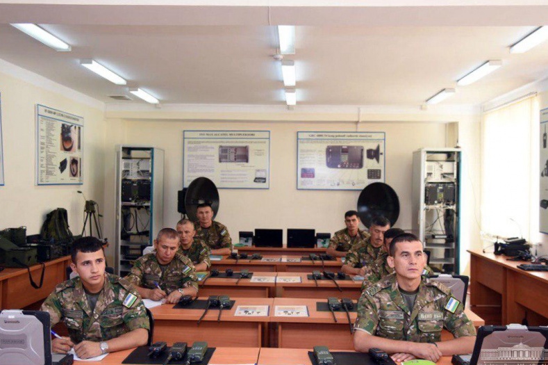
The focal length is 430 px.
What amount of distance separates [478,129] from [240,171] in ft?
13.6

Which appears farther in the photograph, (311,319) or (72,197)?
(72,197)

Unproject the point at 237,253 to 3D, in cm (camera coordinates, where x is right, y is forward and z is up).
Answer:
(-49, 589, -97)

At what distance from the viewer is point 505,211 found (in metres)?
6.34

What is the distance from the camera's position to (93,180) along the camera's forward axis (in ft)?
23.2

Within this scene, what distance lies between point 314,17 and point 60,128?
4.53 m

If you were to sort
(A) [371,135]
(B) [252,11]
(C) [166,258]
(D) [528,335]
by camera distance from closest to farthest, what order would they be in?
1. (D) [528,335]
2. (B) [252,11]
3. (C) [166,258]
4. (A) [371,135]

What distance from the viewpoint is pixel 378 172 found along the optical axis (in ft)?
24.9

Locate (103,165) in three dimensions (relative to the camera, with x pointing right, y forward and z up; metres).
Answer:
(-2.94, 7.44, 0.30)

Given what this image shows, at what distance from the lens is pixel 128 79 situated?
5794 millimetres

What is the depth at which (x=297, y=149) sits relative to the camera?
7.68 metres

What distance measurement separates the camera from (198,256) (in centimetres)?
482

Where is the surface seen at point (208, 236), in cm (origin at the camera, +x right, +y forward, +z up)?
(-92, 609, -77)

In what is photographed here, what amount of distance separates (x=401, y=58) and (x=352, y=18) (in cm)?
199

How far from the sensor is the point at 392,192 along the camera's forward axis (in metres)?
7.27

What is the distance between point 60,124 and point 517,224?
6.50 meters

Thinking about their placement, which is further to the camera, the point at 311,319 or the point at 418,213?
the point at 418,213

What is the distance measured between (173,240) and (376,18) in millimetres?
2380

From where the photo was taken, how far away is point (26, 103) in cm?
528

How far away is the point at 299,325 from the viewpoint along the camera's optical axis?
3.11m

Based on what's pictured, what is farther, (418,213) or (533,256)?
(418,213)

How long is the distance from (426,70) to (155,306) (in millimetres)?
4021

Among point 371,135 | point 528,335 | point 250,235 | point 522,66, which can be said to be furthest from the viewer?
point 371,135
